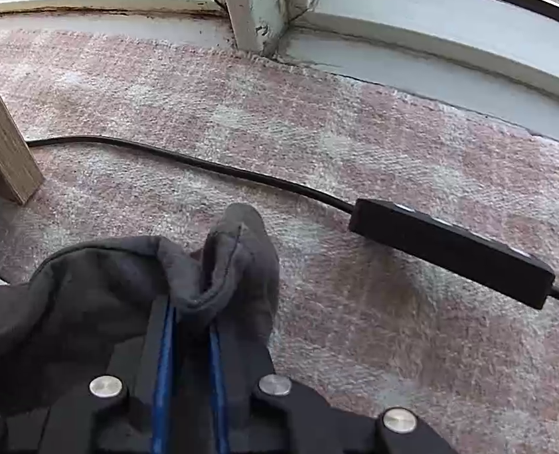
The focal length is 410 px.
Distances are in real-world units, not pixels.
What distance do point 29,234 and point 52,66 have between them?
0.114 meters

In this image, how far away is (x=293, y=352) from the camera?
0.133 metres

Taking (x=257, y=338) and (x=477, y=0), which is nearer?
(x=257, y=338)

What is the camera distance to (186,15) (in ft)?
0.679

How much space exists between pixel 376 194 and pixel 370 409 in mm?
78

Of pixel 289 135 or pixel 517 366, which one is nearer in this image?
pixel 517 366

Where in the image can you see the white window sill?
[488,51]

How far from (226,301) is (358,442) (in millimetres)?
54

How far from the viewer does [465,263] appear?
0.119m

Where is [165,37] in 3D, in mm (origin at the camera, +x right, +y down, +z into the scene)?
(-59, -104, 201)

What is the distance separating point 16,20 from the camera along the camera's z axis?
233 millimetres

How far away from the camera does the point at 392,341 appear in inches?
5.19

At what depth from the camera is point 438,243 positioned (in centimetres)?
12.3

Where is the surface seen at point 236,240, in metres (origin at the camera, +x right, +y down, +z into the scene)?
(-0.013, 0.004, 0.119)

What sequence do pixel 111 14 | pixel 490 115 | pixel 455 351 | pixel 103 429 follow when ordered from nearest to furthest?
pixel 103 429 → pixel 455 351 → pixel 490 115 → pixel 111 14

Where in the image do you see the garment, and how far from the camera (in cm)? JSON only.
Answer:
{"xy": [30, 330], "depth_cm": 11.0}

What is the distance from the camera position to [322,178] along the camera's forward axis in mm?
158

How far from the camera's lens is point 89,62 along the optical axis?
0.200 metres

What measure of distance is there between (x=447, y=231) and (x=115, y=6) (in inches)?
9.01
